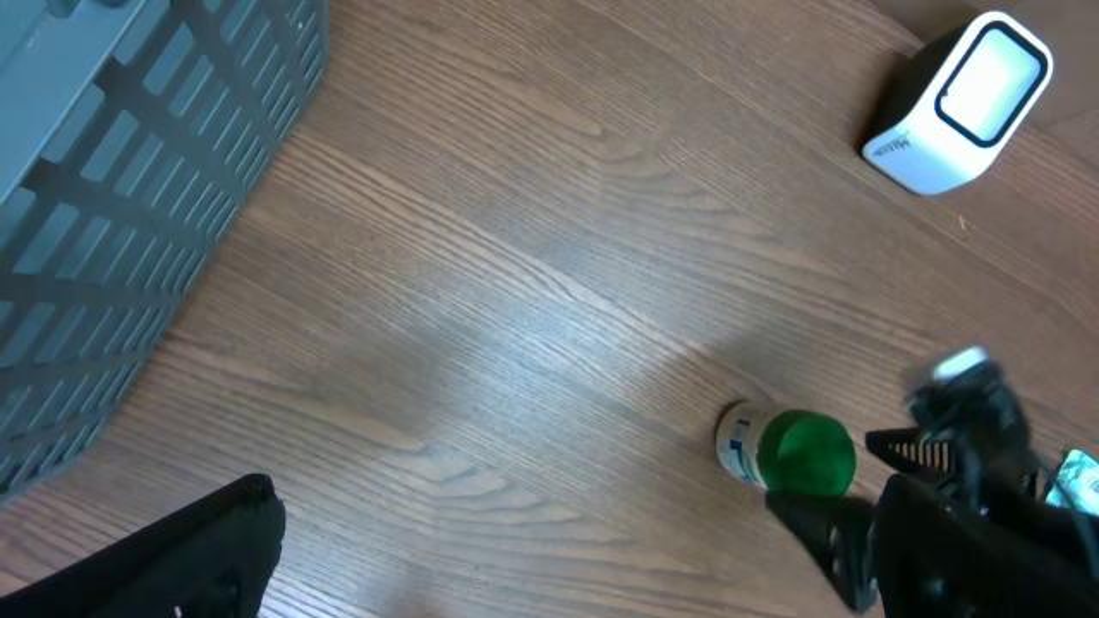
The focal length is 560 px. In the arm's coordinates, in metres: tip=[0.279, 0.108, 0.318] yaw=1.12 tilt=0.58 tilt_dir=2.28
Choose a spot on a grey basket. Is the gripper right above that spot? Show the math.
Grey basket: pixel (146, 126)
Going straight down, the gripper lands at: (437, 385)
Offset right in the image ≈ -0.116 m
Offset up in the image ≈ 0.106 m
Image right, in the arm's axes = (cos(yaw), sin(yaw)) = (cos(1.12), sin(1.12)) = (0.436, 0.900)
Image up, in the arm's axes = (-sin(yaw), cos(yaw)) = (-0.900, 0.436)
Move = offset right × image right + offset up × image up = -0.116 × (0.436, 0.900) + 0.106 × (-0.900, 0.436) = (-0.146, -0.058) m
Target = tip + move = (0.279, 0.108) + (-0.146, -0.058) = (0.133, 0.050) m
Distance to move = √((-0.146)² + (-0.058)²) = 0.157 m
Lined up (within 0.02 m)? 0.157 ≥ 0.02, so no
